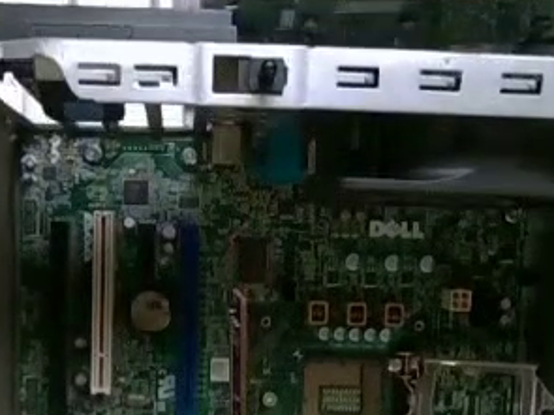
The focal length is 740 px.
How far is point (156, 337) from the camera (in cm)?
36.2
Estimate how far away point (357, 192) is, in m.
0.228
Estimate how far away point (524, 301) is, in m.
0.366
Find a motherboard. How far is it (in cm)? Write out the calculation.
Pixel: (215, 271)
Edge pixels: (19, 347), (520, 356)
Size in pixels = sqrt((520 - 19)**2 + (356 - 347)**2) = 501 px
True size ~ 24.5 cm
Depth = focal length * true size / size in pixels = 740 * 24.5 / 501 = 36.2 cm
